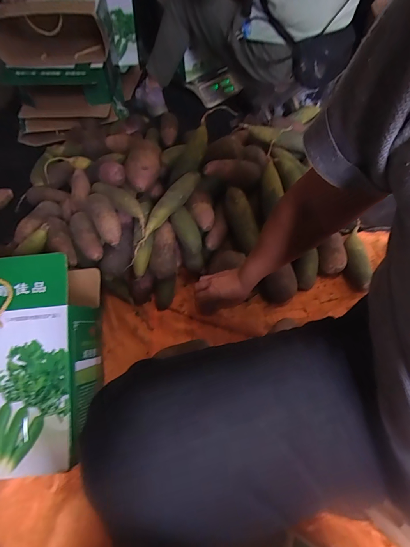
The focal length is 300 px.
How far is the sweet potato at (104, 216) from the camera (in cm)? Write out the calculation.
Edge pixels: (93, 193), (116, 245)
Real size ~ 13.9 cm
Apparent size = sqrt((116 - 93)**2 + (245 - 193)**2) = 57 px
Depth = focal length * real size / apparent size = 300 * 13.9 / 57 = 73.2 cm
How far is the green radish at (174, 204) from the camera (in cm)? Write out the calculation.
Edge pixels: (197, 172), (143, 238)
Real size ~ 21.3 cm
Apparent size = sqrt((197 - 143)**2 + (238 - 172)**2) = 85 px
Depth = focal length * real size / apparent size = 300 * 21.3 / 85 = 75.2 cm
